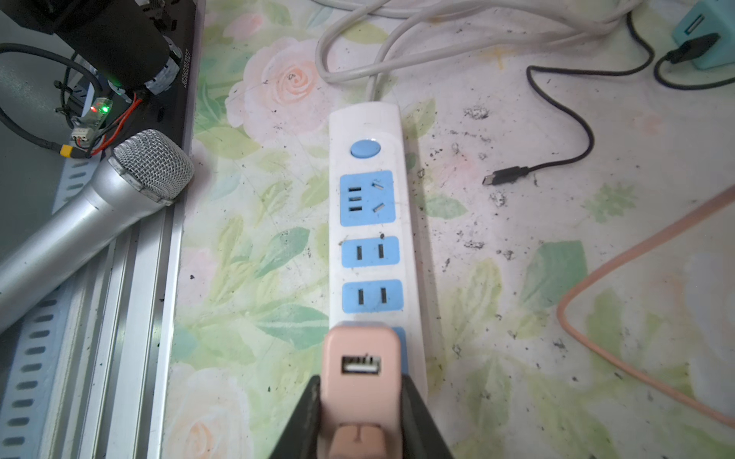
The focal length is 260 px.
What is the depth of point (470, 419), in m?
0.145
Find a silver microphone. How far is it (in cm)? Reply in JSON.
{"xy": [139, 180], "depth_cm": 17.8}
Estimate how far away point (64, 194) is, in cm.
23.3
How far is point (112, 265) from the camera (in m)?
0.205
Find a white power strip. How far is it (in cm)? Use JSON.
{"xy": [373, 287], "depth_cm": 14.3}
